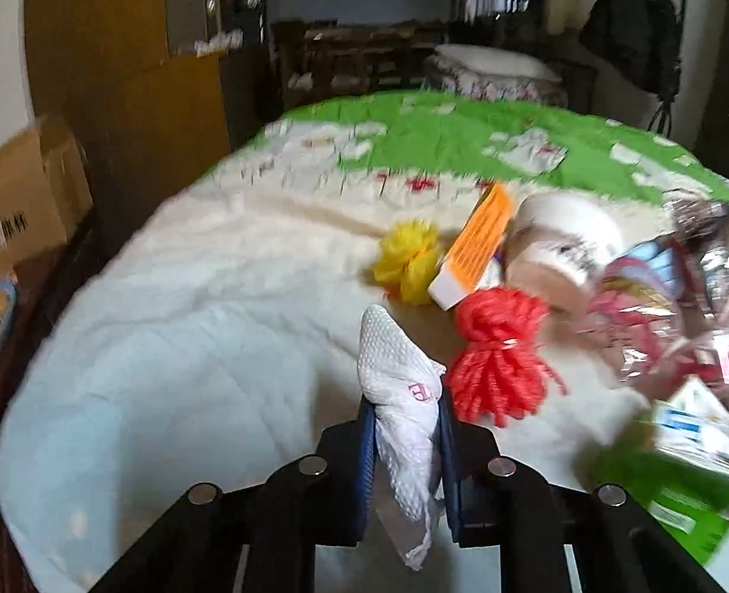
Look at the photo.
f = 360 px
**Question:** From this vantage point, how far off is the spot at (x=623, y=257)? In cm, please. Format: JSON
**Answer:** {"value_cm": 17.2}

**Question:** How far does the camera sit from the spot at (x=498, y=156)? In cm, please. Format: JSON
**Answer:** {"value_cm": 39.2}

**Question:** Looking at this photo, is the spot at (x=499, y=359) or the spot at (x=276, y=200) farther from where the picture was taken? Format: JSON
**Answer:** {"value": "spot at (x=276, y=200)"}

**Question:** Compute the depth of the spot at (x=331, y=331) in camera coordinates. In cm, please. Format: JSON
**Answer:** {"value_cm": 20.2}

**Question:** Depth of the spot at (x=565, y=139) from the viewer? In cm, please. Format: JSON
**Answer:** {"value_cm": 43.3}

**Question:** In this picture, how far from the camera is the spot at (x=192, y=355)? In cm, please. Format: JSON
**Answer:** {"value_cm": 19.3}

